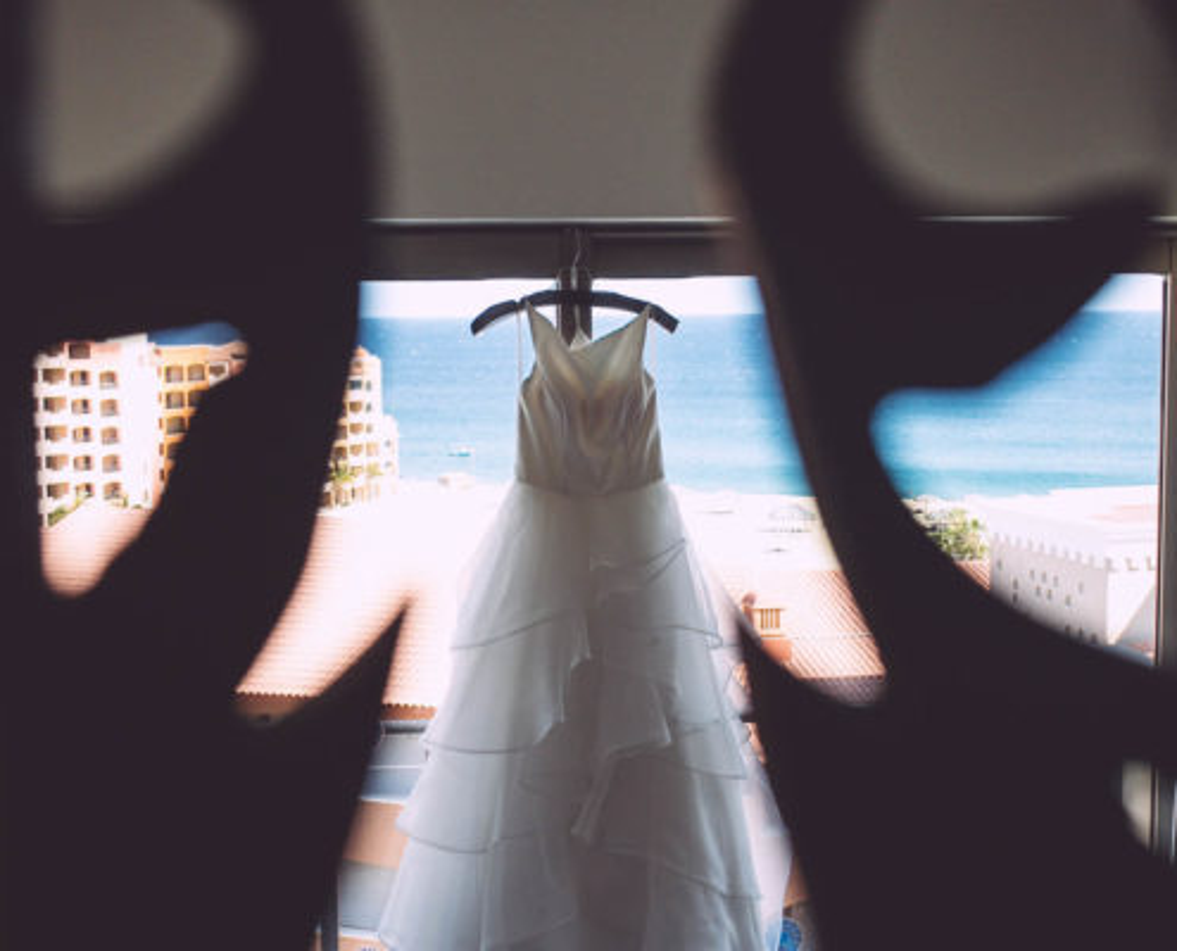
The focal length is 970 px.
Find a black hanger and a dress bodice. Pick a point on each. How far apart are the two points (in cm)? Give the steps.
Black hanger: pixel (574, 300), depth ≈ 204.8 cm
Dress bodice: pixel (588, 412), depth ≈ 198.4 cm
Offset across the image ≈ 24.2 cm
Depth offset = 204.8 − 198.4 = 6.4 cm
Straight-line distance = √(offset across the image² + depth offset²) = √(24.2² + 6.4²) = 25.0 cm
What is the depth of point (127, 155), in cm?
222.6
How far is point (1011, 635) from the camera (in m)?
2.398
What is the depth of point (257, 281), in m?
2.287
